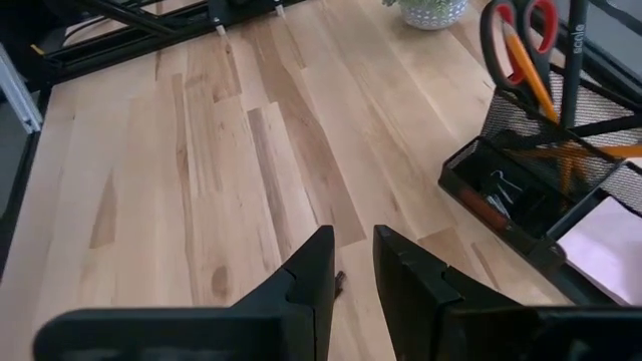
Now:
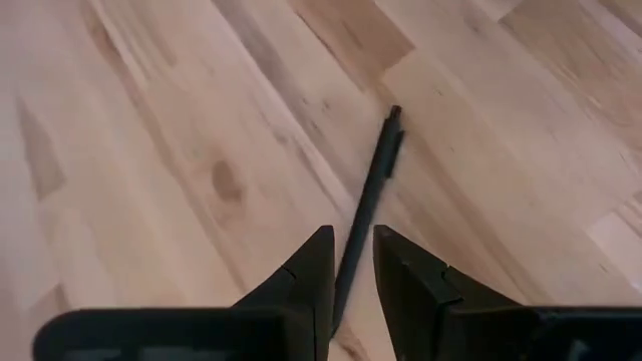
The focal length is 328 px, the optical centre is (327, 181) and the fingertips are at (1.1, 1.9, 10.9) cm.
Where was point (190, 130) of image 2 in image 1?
[211, 238]
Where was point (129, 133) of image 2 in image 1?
[172, 225]
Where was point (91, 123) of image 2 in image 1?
[150, 209]
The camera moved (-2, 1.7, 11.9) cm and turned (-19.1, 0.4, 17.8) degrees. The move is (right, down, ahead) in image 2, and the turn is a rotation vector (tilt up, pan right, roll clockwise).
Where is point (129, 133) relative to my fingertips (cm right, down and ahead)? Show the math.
Same point in image 1: (172, 225)
Lens distortion: small
Without the rotation = (172, 225) rotated by (19.1, -0.4, -17.8) degrees = (175, 162)
Shift in x = 175 − 129 = 46 px
Pixels from centre = 175 − 327 = -152 px
Depth = (focal length × move right − pixels from centre × move ahead) / shift = (328 × (-2) − (-152) × 11.9) / 46 = (-656 − (-1808.8)) / 46 = 1152.8 / 46 = 25.1 cm
Right of the camera ≈ -15.4 cm
Down from the camera ≈ -3.7 cm
Offset = (right, down, depth) − fingertips = (-15.4, -3.7, 25.1) − (1.1, 1.9, 10.9) = (-16.5, -5.6, 14.2) cm
Is that point where the fingertips would close? no
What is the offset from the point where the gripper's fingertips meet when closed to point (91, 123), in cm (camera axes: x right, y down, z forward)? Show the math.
Same point in image 1: (150, 209)
Lens distortion: small
Without the rotation = (150, 209) rotated by (19.1, -0.4, -17.8) degrees = (147, 154)
Shift in x = 147 − 91 = 56 px
Pixels from centre = 147 − 327 = -180 px
Depth = (focal length × move right − pixels from centre × move ahead) / shift = (328 × (-2) − (-180) × 11.9) / 56 = (-656 − (-2142)) / 56 = 1486 / 56 = 26.5 cm
Right of the camera ≈ -19.4 cm
Down from the camera ≈ -4.7 cm
Offset = (right, down, depth) − fingertips = (-19.4, -4.7, 26.5) − (1.1, 1.9, 10.9) = (-20.5, -6.6, 15.6) cm
Is that point where the fingertips would close? no
